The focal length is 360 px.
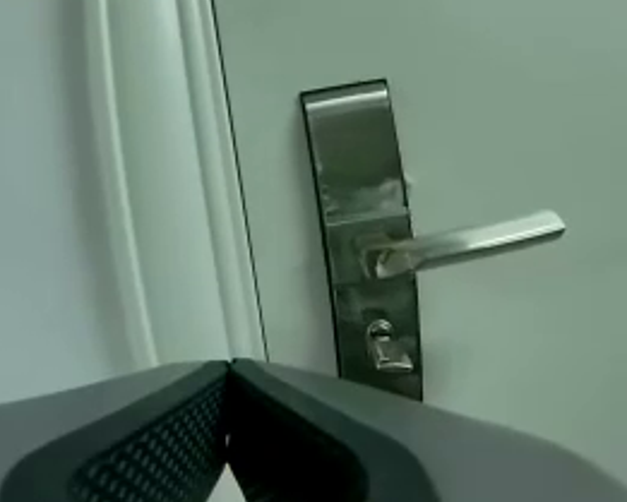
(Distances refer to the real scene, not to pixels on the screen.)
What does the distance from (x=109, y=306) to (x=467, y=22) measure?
39.3 cm

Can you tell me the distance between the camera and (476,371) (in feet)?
1.025

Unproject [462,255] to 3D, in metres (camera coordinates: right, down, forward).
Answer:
(0.094, 0.005, 0.233)

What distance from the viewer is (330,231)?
283 mm

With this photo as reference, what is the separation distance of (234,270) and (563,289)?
10.91 inches

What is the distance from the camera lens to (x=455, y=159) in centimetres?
27.8

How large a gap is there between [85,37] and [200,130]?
0.152m

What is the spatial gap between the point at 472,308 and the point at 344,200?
139 mm

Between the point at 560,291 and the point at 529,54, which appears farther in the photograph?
the point at 560,291

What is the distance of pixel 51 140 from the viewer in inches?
10.69

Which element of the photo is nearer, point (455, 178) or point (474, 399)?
point (455, 178)

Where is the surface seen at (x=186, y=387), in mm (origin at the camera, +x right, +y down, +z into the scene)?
(-32, 38, 92)

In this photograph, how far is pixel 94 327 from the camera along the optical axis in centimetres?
30.5

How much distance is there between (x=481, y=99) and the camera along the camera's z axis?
0.879 feet

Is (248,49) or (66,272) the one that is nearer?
(248,49)

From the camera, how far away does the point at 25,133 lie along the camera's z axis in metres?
0.270

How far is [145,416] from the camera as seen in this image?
0.073 metres

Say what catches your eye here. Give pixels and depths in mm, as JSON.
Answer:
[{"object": "handle", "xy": [479, 243], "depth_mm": 230}, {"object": "plate", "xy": [351, 176], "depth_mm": 273}, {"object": "small key", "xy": [383, 347], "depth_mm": 300}]
